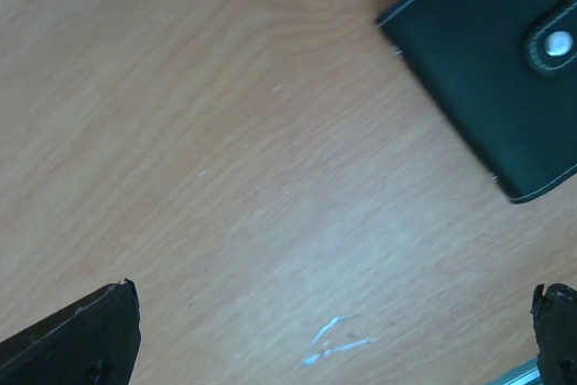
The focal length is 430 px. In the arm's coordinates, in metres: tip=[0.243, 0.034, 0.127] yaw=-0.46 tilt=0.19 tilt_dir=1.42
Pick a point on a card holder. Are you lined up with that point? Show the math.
Card holder: at (511, 37)
Where the gripper would land: (351, 160)
Gap right in the picture ≈ 0.065 m
Gap up in the picture ≈ 0.058 m
Picture right, in the arm's axes = (cos(yaw), sin(yaw)) = (cos(-0.46), sin(-0.46)) = (0.896, -0.444)
Picture up, in the arm's axes = (-sin(yaw), cos(yaw)) = (0.444, 0.896)
Move = gap right × picture right + gap up × picture up = 0.065 × (0.896, -0.444) + 0.058 × (0.444, 0.896) = (0.084, 0.023) m
Goal = tip + move = (0.243, 0.034) + (0.084, 0.023) = (0.327, 0.057) m
Length of the move = √(0.084² + 0.023²) = 0.087 m
Lined up (within 0.02 m)? 0.087 ≥ 0.02, so no
